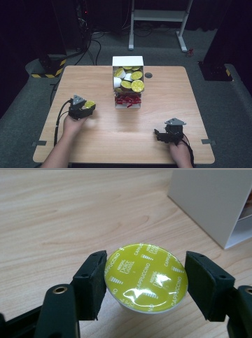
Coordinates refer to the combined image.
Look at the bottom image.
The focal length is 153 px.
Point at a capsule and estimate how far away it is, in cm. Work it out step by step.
Pixel: (145, 276)
Edge pixels: (105, 271), (187, 285)
Size in pixels = √((187 − 105)² + (285 − 271)²) = 83 px
True size ≈ 4.8 cm
Distance from the camera = focal length × true size / size in pixels = 153 × 4.8 / 83 = 8.8 cm
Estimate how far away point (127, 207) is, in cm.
22.7
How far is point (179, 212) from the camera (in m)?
0.225
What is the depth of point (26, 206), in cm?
21.9
